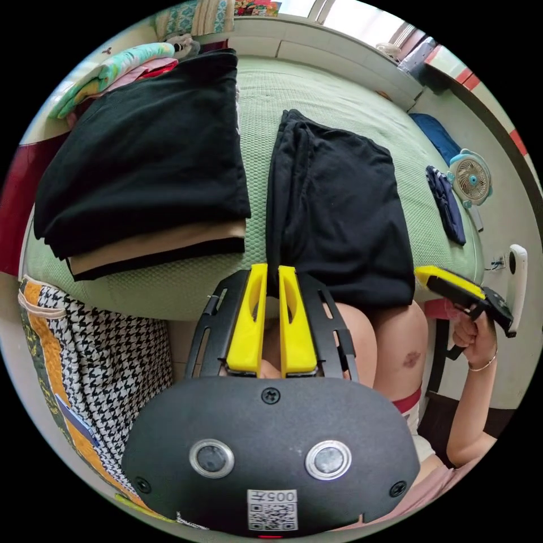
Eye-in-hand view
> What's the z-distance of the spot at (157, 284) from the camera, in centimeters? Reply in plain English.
The camera sees the spot at (157, 284) at a depth of 24.0 centimeters.
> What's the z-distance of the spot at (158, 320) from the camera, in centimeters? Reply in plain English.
The camera sees the spot at (158, 320) at a depth of 57.5 centimeters.
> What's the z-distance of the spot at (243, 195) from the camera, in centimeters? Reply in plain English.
The camera sees the spot at (243, 195) at a depth of 21.8 centimeters.
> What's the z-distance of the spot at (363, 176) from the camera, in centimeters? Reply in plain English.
The camera sees the spot at (363, 176) at a depth of 30.4 centimeters.
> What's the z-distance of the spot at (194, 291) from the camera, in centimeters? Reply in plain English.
The camera sees the spot at (194, 291) at a depth of 26.0 centimeters.
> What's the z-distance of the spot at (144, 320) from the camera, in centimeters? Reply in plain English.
The camera sees the spot at (144, 320) at a depth of 46.4 centimeters.
